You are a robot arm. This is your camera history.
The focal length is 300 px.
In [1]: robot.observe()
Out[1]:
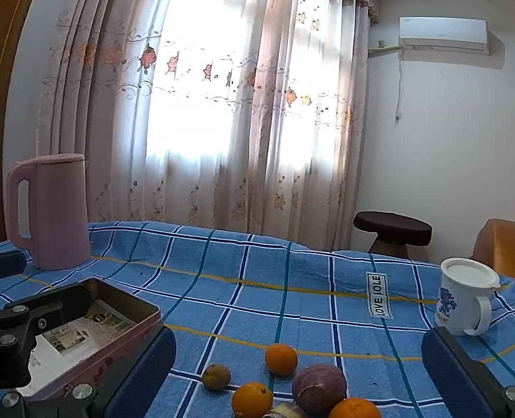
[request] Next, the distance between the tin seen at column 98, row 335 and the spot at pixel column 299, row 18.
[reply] 2073 millimetres.
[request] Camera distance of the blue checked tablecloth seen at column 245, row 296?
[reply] 460 millimetres.
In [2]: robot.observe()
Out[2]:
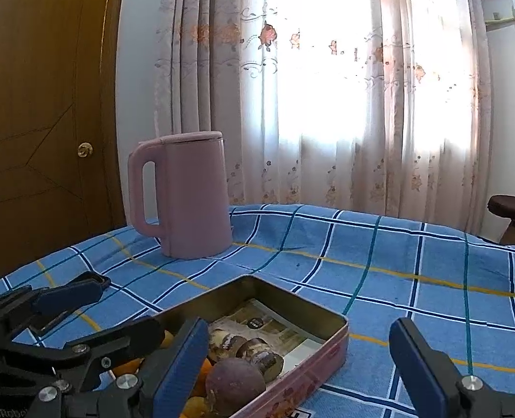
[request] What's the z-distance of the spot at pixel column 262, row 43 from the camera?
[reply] 1108 millimetres.
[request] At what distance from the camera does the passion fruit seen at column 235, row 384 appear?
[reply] 186 millimetres.
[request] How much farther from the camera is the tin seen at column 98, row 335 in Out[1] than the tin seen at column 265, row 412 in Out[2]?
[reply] 138 millimetres.
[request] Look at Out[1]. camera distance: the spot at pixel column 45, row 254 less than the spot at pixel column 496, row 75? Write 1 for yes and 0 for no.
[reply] 1
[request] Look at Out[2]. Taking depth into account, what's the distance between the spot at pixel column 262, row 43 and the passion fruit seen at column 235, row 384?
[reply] 1229 millimetres.
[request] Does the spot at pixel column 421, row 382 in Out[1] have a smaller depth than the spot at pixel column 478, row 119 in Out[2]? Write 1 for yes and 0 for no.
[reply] 1
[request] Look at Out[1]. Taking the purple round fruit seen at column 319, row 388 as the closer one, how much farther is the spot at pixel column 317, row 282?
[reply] 266 millimetres.
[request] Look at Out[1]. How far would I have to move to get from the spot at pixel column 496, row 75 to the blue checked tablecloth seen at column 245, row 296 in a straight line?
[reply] 2647 millimetres.
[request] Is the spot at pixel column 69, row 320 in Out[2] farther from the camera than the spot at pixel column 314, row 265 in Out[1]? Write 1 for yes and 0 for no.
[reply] 0
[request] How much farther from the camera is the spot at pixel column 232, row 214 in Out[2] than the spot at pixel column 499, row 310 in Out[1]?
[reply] 293 millimetres.
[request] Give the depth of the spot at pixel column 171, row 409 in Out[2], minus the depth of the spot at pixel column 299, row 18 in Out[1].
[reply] -1651 millimetres.
